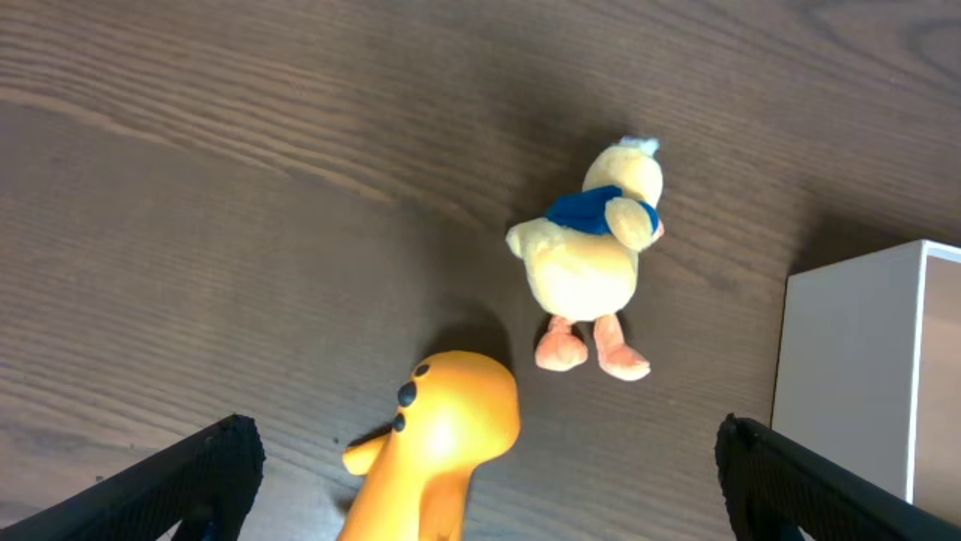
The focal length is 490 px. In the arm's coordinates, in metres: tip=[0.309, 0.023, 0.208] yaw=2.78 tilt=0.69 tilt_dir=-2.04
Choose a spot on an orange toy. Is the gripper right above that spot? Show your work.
Orange toy: pixel (455, 430)
Going straight down, the gripper lands at: (455, 407)
Gap right in the image ≈ 0.000 m
Gap up in the image ≈ -0.012 m
Image right, in the arm's axes = (cos(yaw), sin(yaw)) = (cos(2.78), sin(2.78)) = (-0.935, 0.354)
Image up, in the arm's axes = (-sin(yaw), cos(yaw)) = (-0.354, -0.935)
Move = gap right × image right + gap up × image up = 0.000 × (-0.935, 0.354) + (-0.012) × (-0.354, -0.935) = (0.004, 0.011) m
Target = tip + move = (0.309, 0.023) + (0.004, 0.011) = (0.313, 0.034) m
Distance to move = √(0.004² + 0.011²) = 0.012 m
Lined up (within 0.02 m)? 0.012 < 0.02, so yes
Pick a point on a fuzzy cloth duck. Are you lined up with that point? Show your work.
Fuzzy cloth duck: pixel (578, 247)
Going straight down, the gripper lands at: (455, 407)
Gap right in the image ≈ 0.065 m
Gap up in the image ≈ 0.085 m
Image right, in the arm's axes = (cos(yaw), sin(yaw)) = (cos(2.78), sin(2.78)) = (-0.935, 0.354)
Image up, in the arm's axes = (-sin(yaw), cos(yaw)) = (-0.354, -0.935)
Move = gap right × image right + gap up × image up = 0.065 × (-0.935, 0.354) + 0.085 × (-0.354, -0.935) = (-0.091, -0.056) m
Target = tip + move = (0.309, 0.023) + (-0.091, -0.056) = (0.218, -0.033) m
Distance to move = √((-0.091)² + (-0.056)²) = 0.107 m
Lined up (within 0.02 m)? 0.107 ≥ 0.02, so no
